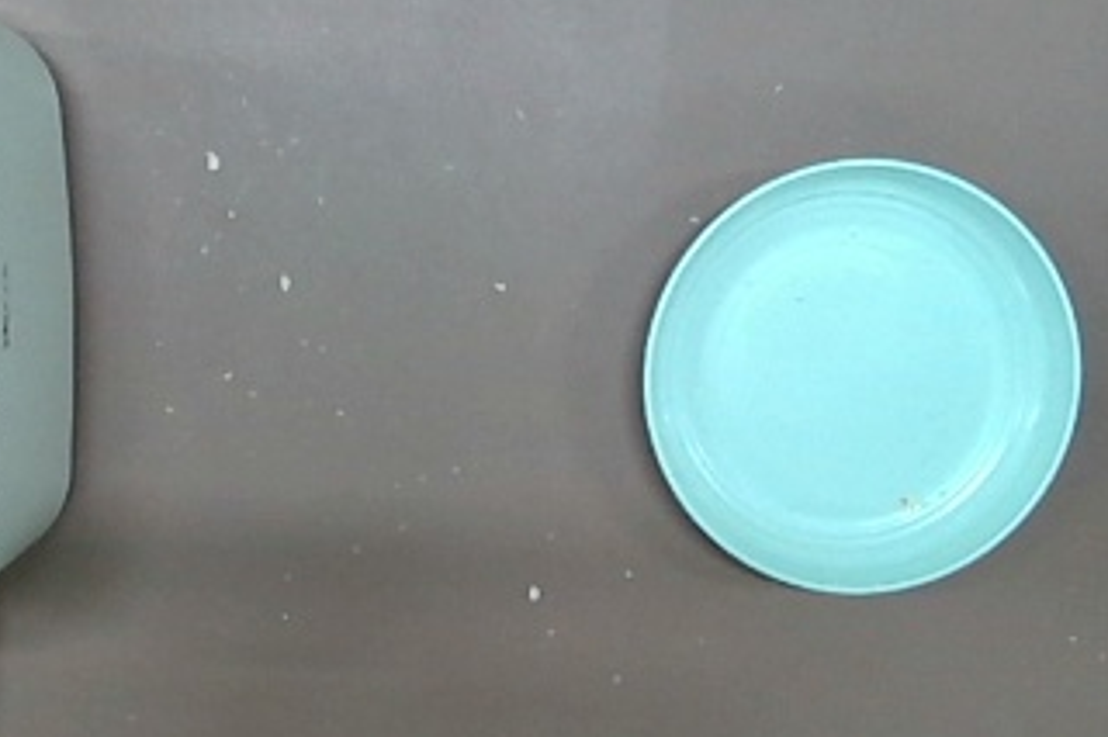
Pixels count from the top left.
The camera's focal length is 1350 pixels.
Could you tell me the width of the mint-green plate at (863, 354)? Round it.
0.20 m.
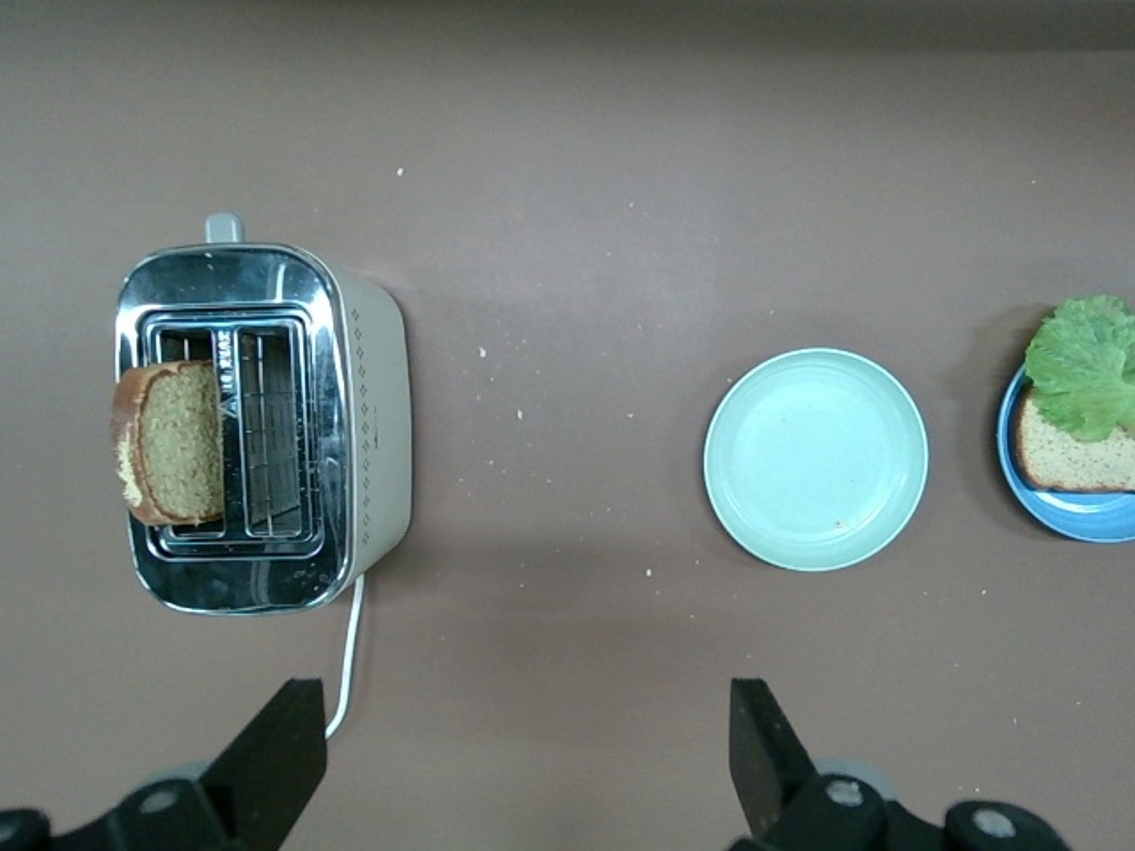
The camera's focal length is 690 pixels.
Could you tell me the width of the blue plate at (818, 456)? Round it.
0.20 m.
